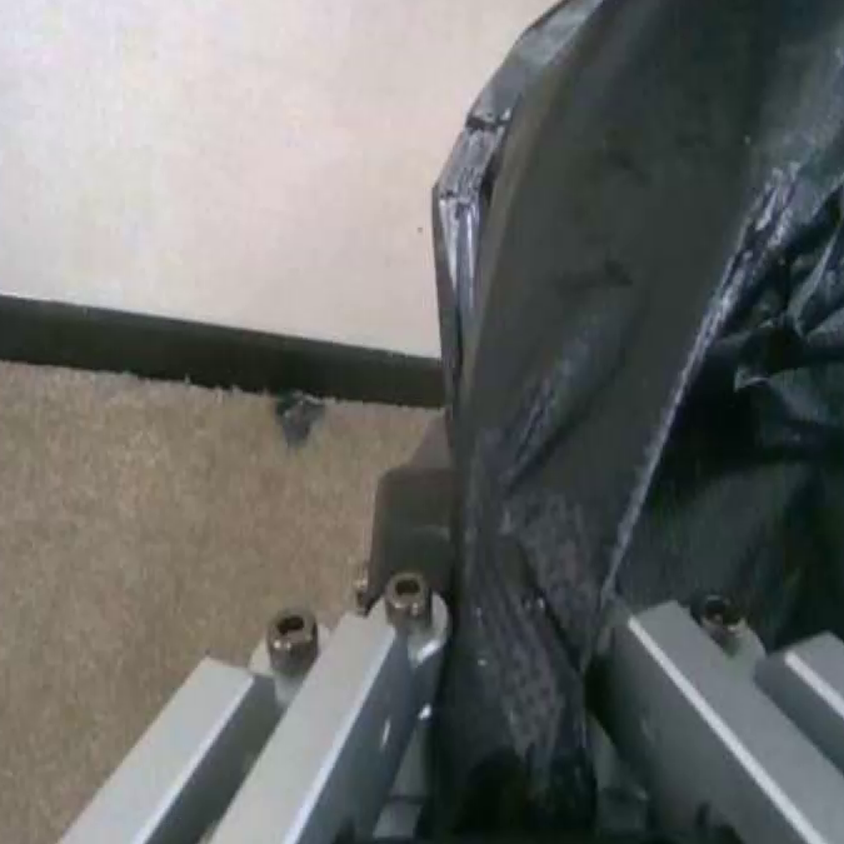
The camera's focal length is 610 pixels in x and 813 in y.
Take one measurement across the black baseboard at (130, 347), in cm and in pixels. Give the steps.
Real span ≈ 4.8 cm
Opposite edges: (127, 372), (135, 314)
Span in pixels = √((135 − 127)² + (372 − 314)²) = 59 px
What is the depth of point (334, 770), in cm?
7.2
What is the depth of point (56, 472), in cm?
47.0
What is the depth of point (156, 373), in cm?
52.7
